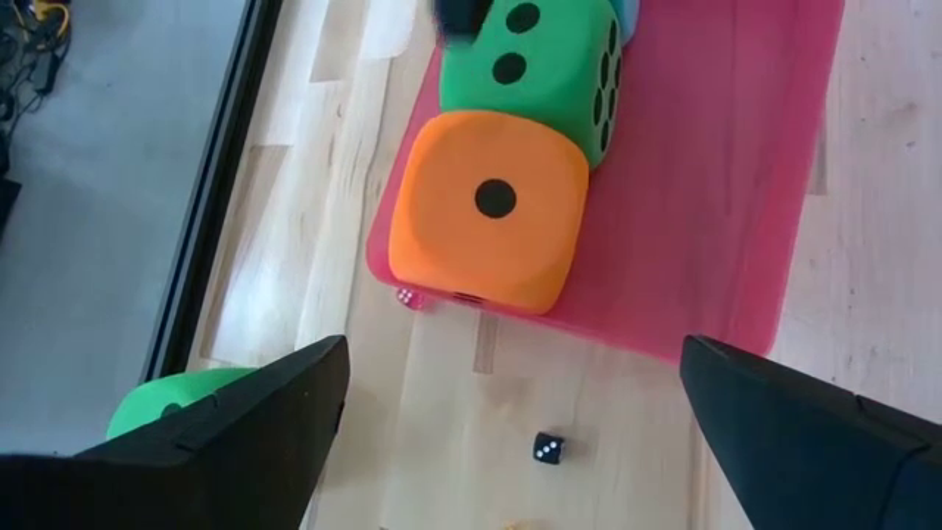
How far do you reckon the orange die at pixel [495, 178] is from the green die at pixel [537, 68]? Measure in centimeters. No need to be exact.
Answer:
6 cm
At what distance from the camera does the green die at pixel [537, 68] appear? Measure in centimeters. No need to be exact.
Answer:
22 cm
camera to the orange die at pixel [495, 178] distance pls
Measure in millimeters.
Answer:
205 mm
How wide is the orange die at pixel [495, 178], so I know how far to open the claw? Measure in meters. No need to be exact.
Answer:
0.08 m
